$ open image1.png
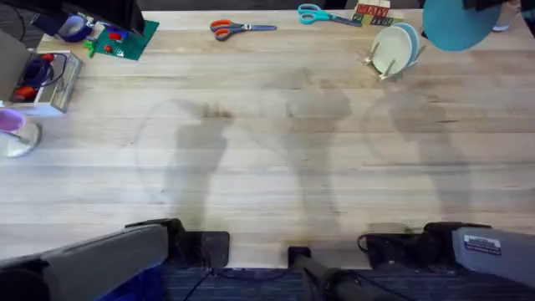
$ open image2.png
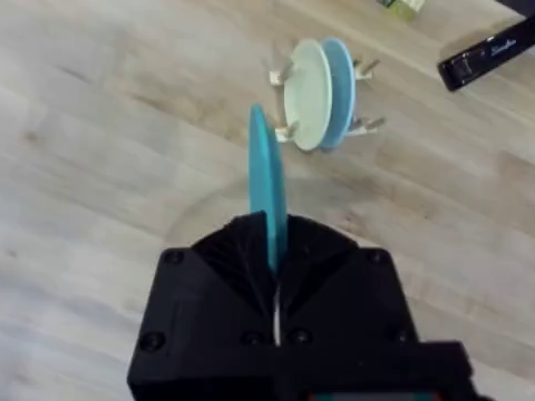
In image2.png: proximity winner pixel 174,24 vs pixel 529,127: pixel 174,24
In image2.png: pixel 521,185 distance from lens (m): 0.543
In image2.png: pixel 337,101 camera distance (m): 0.410
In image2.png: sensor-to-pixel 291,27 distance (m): 0.492
